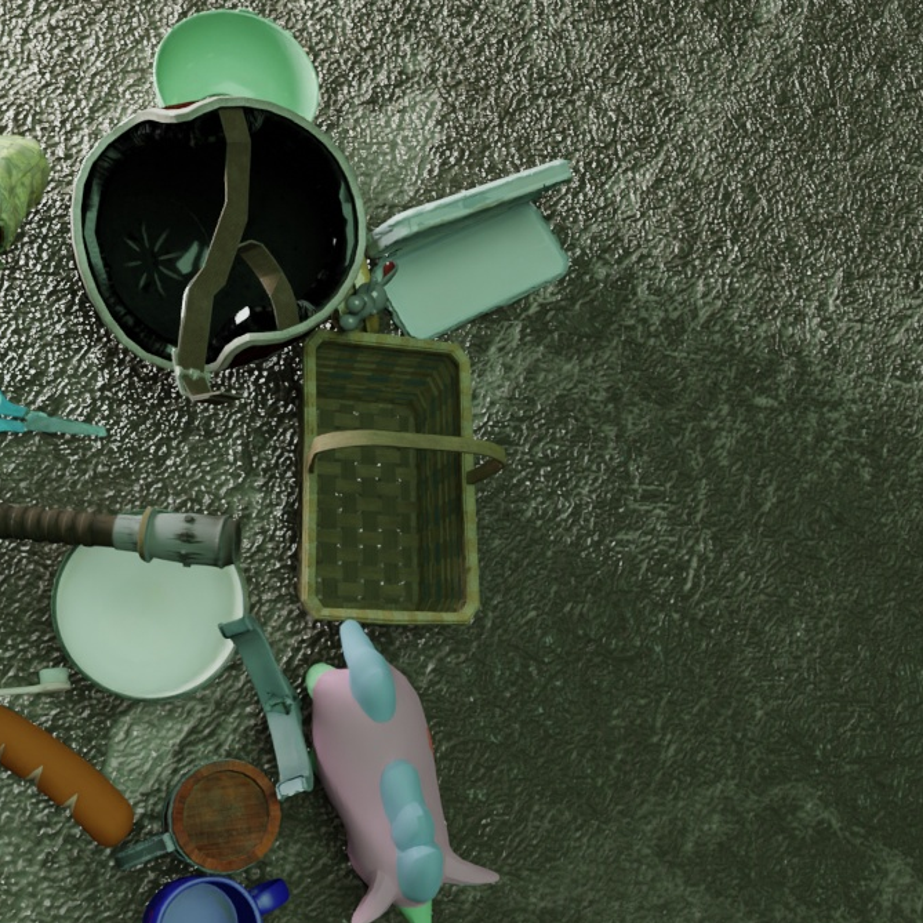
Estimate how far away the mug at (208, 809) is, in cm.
95.9
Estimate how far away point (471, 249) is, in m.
1.14
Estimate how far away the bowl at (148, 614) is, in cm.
101.5
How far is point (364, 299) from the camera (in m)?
1.07
